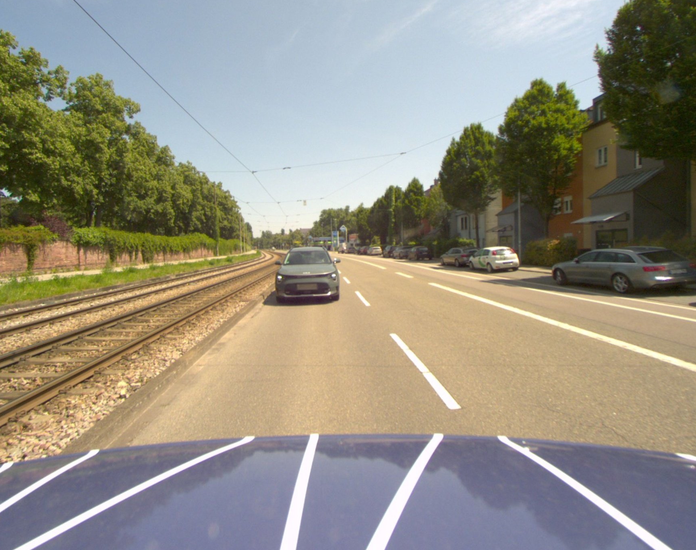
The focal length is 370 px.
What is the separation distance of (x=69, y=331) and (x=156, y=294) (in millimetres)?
5344

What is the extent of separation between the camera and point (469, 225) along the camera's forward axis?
44.4m

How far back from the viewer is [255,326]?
26.2ft

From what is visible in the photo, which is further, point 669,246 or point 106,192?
point 106,192

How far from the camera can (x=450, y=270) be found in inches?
1020

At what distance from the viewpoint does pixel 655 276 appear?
12.1 meters

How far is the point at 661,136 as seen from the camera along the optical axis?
14.2 meters

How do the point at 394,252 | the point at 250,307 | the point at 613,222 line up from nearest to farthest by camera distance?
the point at 250,307 → the point at 613,222 → the point at 394,252

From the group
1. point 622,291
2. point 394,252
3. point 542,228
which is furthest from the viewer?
point 394,252

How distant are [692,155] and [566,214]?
13.6 metres

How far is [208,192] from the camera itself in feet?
214

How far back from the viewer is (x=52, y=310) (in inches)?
375

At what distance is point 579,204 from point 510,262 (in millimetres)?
9139

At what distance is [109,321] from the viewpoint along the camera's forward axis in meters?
8.60

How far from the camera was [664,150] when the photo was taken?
50.3ft

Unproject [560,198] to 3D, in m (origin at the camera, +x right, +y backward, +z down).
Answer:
(13.68, -25.07, -5.03)

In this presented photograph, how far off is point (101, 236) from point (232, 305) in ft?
65.3

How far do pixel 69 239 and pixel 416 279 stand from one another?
21.0 m

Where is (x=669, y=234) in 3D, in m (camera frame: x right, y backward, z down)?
(15.65, -19.55, -2.08)

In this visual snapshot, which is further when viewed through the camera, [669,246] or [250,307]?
[669,246]

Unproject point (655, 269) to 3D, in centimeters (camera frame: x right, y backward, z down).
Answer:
(927, -1216, -21)

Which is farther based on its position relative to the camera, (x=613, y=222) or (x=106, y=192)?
(x=106, y=192)

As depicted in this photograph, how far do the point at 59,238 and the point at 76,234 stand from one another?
5.05 feet
